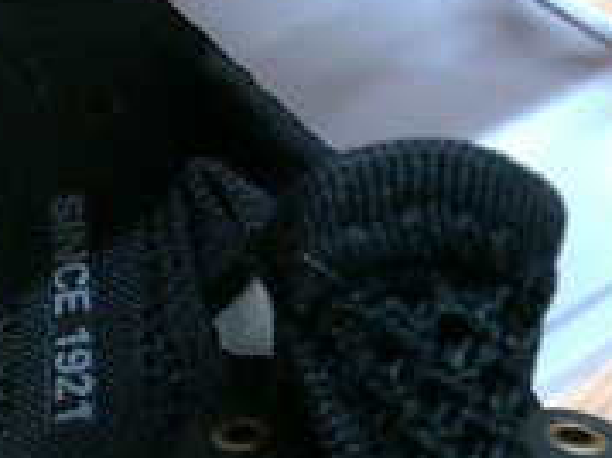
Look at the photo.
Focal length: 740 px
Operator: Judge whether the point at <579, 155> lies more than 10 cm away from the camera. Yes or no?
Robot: Yes
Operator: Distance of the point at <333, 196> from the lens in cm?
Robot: The camera sees the point at <333, 196> at a depth of 7.2 cm.
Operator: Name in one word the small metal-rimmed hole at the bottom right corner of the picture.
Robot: Eyelet
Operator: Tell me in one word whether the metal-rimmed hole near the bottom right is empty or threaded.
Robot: Empty
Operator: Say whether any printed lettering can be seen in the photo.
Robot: Yes, there is.
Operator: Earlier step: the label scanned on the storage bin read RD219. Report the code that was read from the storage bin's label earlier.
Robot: The storage bin's label read RD219.
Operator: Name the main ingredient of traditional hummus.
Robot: Chickpeas
